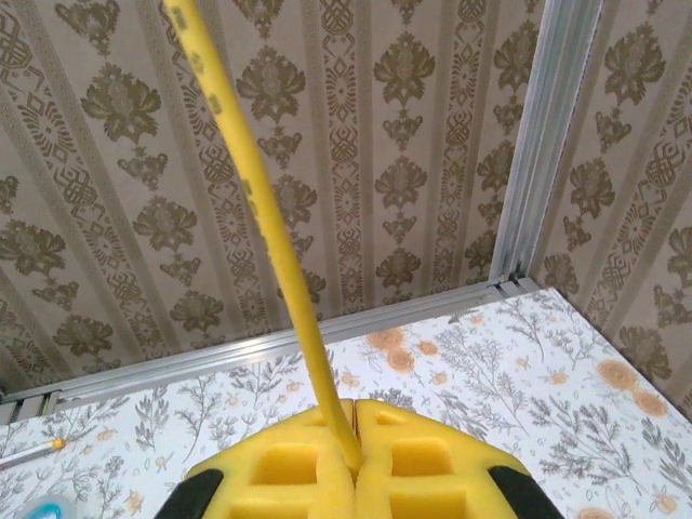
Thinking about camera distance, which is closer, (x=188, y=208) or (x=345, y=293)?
(x=188, y=208)

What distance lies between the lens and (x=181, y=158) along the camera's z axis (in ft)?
1.437

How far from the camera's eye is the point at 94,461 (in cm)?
42.3

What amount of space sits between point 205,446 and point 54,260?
0.868 feet

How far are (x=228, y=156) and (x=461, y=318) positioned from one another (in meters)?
0.348

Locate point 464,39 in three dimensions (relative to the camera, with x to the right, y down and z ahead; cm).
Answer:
(12.2, -23.3, 44.4)

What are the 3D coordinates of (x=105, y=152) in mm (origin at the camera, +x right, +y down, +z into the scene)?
(-241, -105, 414)

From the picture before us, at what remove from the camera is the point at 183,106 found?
0.409m

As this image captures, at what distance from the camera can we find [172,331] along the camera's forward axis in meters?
0.568

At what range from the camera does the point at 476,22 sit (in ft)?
1.433

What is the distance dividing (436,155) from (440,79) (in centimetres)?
9.0

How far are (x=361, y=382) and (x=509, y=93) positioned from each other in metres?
0.379

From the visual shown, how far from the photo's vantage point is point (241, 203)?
1.600ft

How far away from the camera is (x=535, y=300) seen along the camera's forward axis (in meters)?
0.572

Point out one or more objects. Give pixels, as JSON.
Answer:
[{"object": "yellow cord", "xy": [270, 216]}]

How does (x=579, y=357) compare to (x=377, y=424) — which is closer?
(x=377, y=424)

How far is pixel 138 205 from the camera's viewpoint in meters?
0.455
